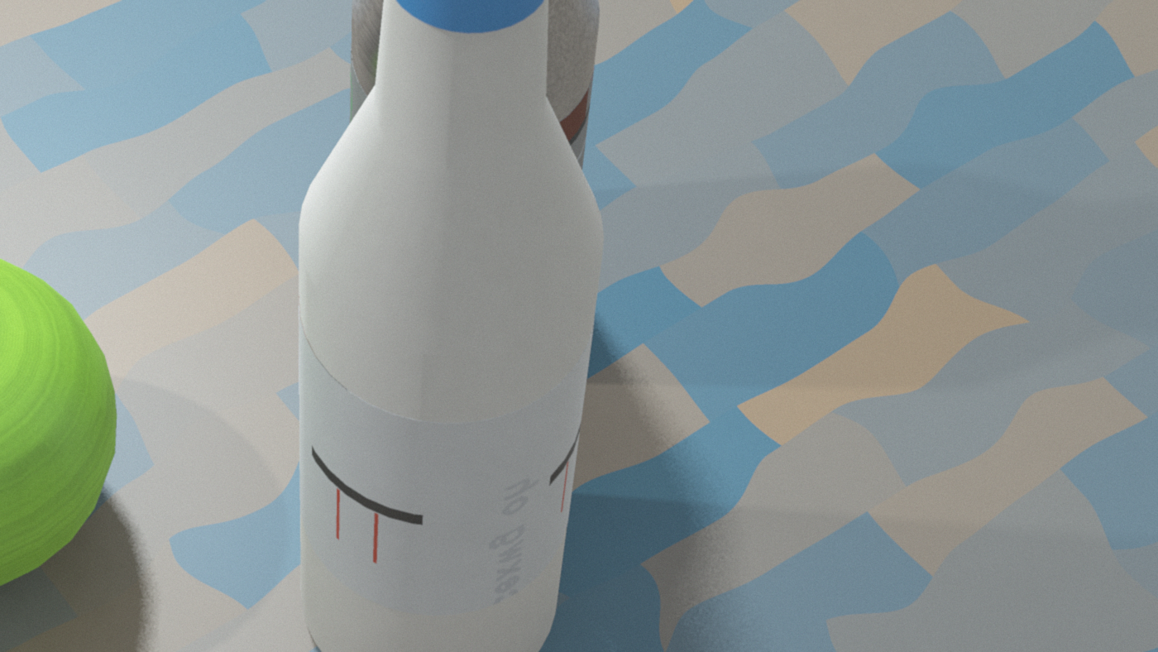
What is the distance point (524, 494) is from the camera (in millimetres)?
622

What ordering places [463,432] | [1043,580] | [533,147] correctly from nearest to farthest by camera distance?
[533,147] < [463,432] < [1043,580]

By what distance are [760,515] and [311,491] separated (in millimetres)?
128

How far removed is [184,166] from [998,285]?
211mm

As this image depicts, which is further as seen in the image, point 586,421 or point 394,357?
point 586,421

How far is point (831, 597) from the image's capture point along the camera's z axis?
707 mm

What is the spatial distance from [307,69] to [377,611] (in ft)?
0.62

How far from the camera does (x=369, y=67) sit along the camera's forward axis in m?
0.66

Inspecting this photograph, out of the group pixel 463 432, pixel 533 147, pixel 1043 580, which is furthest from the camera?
pixel 1043 580

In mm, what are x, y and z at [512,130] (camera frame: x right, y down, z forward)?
(-12, -36, 544)

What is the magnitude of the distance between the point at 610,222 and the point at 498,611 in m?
0.14

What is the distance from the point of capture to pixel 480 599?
2.127 ft

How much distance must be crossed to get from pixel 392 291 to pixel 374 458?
5.3 cm

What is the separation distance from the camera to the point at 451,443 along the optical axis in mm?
595

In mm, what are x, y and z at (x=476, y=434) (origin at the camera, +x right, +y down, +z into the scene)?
(-20, 22, 594)

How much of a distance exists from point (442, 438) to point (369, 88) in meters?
0.10

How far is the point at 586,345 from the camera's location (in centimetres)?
60.2

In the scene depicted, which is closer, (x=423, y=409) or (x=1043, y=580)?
(x=423, y=409)

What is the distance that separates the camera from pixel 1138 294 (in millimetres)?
767

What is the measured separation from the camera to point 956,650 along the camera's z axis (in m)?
0.70

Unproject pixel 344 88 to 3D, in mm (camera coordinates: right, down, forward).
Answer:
(-62, -63, 787)

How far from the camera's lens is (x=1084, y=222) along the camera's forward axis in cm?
77.9

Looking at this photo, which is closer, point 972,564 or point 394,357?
point 394,357
